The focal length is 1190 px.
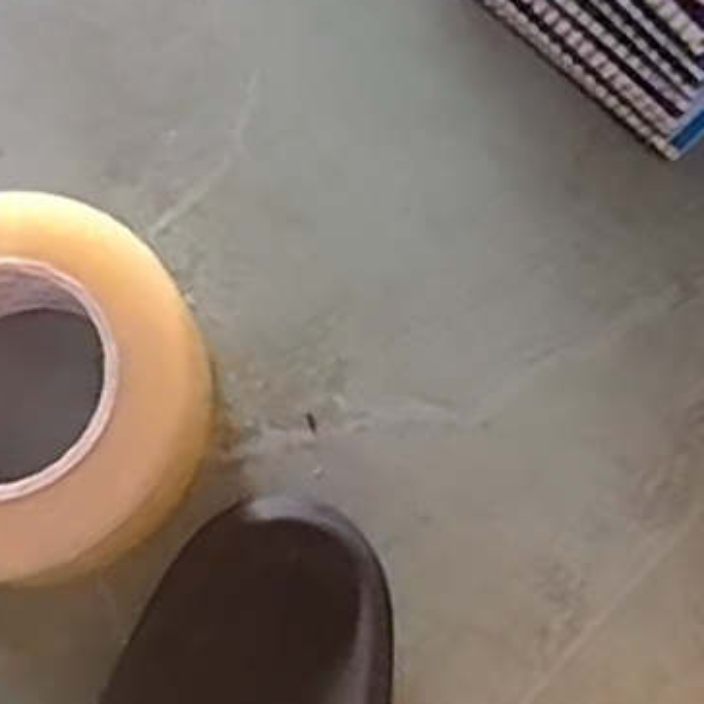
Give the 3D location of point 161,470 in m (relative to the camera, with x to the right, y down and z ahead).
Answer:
(-0.065, 0.040, 0.416)

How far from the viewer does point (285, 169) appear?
479 millimetres

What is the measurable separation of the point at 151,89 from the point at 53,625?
0.691 ft

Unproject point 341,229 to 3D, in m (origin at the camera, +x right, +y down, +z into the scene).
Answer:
(-0.004, -0.049, 0.472)

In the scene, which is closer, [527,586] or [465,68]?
[527,586]

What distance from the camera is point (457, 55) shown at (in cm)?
48.5

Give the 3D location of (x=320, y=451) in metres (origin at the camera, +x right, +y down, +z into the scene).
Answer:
(-0.012, 0.037, 0.449)

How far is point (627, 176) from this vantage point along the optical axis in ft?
1.541

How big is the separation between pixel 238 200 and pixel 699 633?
0.782 ft

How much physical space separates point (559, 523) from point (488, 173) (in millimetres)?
140

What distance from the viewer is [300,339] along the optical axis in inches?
18.20

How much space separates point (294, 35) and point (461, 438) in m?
0.180

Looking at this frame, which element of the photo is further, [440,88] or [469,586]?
[440,88]

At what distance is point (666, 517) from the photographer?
44.1cm

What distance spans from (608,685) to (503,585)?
50 millimetres

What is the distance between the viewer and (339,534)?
420mm

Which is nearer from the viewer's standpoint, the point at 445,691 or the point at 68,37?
the point at 445,691

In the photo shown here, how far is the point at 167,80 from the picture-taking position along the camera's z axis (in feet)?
1.597

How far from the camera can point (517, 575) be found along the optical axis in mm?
438

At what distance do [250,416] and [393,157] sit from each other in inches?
4.69

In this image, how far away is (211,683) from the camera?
40.9 centimetres
